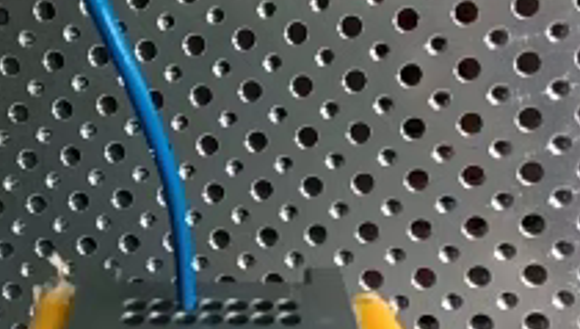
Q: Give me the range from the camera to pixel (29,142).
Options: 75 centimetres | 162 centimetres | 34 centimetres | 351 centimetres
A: 34 centimetres
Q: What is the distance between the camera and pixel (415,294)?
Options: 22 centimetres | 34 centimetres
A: 34 centimetres
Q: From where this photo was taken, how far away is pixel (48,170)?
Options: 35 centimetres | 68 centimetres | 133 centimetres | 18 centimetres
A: 35 centimetres
